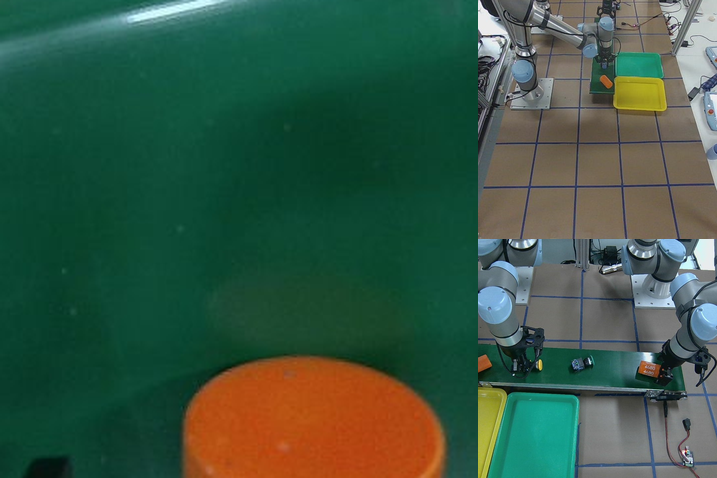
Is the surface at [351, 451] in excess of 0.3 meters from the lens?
No.
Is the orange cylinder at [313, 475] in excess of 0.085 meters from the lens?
Yes.
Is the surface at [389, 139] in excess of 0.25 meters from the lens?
No.
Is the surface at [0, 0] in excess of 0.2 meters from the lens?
No.
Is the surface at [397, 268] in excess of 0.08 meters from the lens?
Yes.
